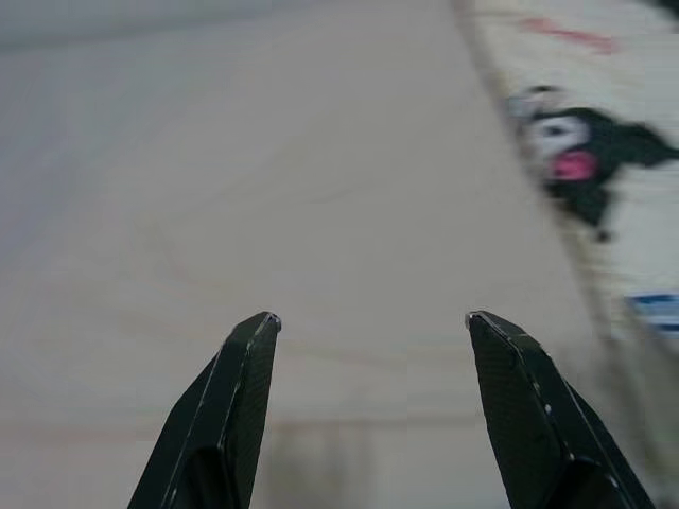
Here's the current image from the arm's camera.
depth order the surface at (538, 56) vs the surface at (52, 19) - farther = the surface at (52, 19)
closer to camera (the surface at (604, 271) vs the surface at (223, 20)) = the surface at (604, 271)
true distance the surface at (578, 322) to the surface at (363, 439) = 25 cm
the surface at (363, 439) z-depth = 40 cm
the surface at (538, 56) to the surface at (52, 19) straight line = 90 cm
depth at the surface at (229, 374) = 8 cm
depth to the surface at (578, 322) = 44 cm
